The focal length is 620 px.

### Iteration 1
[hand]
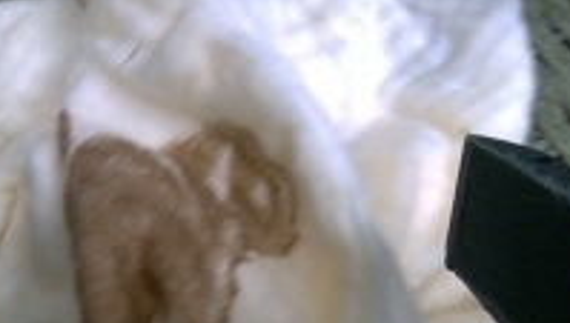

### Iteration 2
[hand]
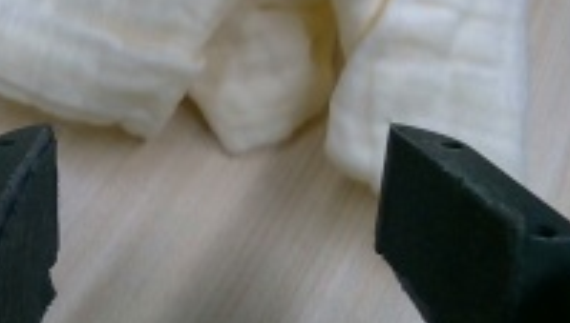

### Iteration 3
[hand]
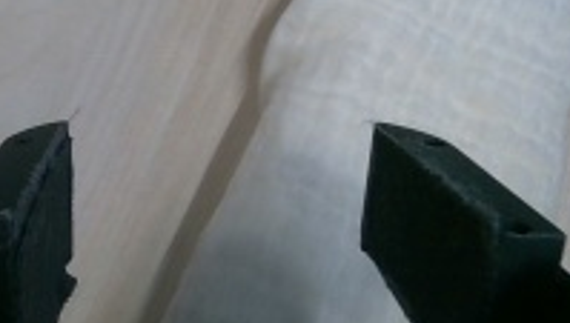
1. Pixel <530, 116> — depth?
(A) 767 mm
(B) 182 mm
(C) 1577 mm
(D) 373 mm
(B)
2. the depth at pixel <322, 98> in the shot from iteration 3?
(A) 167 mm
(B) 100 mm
(A)
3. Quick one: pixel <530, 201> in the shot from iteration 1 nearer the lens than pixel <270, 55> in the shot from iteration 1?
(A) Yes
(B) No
(A)
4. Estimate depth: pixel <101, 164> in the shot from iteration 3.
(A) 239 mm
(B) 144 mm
(B)
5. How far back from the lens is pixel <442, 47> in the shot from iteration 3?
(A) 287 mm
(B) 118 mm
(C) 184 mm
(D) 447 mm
(C)
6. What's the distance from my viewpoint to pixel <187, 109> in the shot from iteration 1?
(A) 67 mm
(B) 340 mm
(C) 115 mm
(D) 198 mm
(C)
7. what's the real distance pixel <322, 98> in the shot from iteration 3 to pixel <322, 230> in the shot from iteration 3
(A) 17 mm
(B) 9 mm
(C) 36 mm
(C)
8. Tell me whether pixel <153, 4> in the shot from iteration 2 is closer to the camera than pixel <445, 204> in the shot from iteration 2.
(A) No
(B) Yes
(A)
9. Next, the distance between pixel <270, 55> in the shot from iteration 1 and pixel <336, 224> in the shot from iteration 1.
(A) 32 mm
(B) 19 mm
(A)
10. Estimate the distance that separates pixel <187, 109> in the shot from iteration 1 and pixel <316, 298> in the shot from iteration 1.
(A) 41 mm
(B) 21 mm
(A)
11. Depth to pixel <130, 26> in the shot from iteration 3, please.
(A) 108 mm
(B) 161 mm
(B)
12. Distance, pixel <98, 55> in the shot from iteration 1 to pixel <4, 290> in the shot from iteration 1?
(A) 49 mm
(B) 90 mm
(A)
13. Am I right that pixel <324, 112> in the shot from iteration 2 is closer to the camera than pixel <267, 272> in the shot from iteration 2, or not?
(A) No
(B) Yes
(A)
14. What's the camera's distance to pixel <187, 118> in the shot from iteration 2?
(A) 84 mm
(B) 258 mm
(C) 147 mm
(C)
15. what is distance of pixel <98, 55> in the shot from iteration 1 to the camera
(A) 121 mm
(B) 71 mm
(A)
